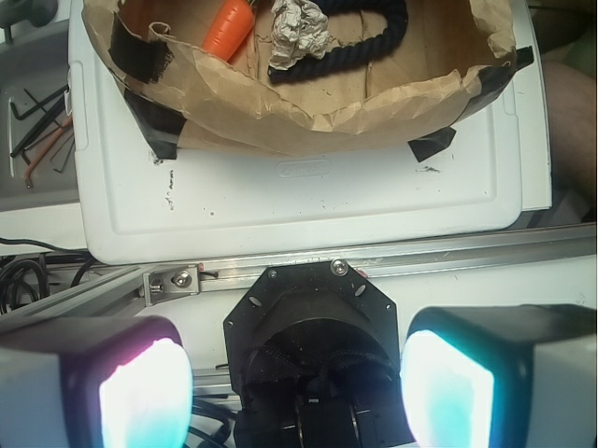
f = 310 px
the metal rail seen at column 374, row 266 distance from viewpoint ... 29 centimetres.
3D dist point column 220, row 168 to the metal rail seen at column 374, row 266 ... 17 centimetres.
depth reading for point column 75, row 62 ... 28 centimetres.
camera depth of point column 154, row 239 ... 28 centimetres.
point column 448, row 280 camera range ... 29 centimetres.
